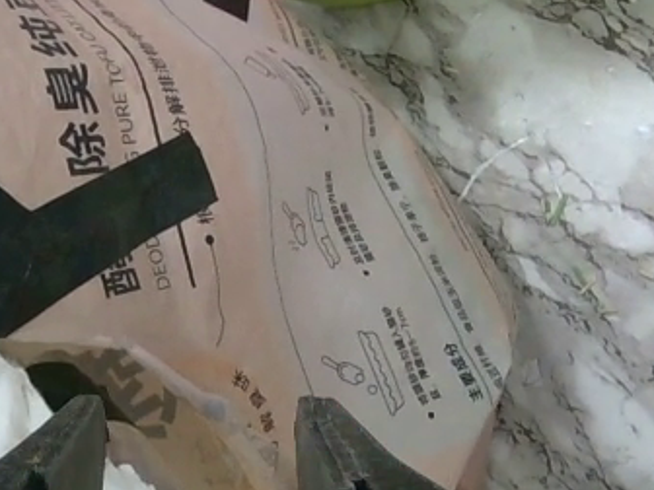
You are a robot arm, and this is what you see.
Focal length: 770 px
How far is the spot at pixel 440,88 from where the picture was taken (meters)? Reply in plain English.
Answer:
About 0.337 m.
From the camera's point of view, is the spot at pixel 69,230 or the spot at pixel 584,63 farther away? Reply in plain English.
Answer:
That would be the spot at pixel 584,63.
From the camera's point of view, is the spot at pixel 168,205 more than 0.08 m away? Return a boolean.
Answer:
True
Nearer to camera: the spot at pixel 653,172, or the spot at pixel 170,222? Reply in plain English.
Answer:
I'd say the spot at pixel 170,222.
